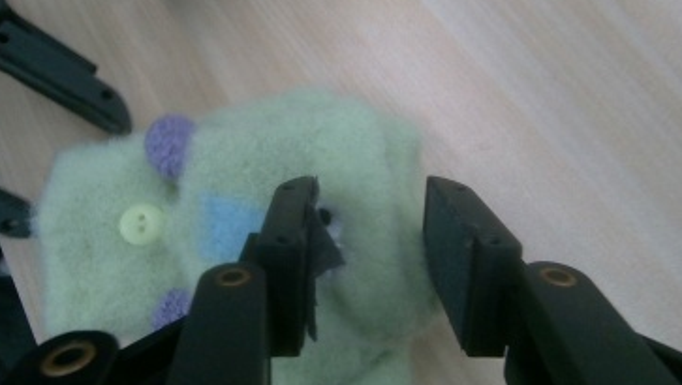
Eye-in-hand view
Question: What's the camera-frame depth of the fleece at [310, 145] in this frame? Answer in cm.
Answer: 9.4 centimeters

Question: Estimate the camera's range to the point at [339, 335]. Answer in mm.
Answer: 112 millimeters

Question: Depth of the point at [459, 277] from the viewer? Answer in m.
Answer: 0.077 meters

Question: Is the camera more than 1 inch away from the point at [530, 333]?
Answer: Yes

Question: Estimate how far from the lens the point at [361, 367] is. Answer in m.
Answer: 0.115 meters

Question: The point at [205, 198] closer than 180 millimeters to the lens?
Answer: Yes

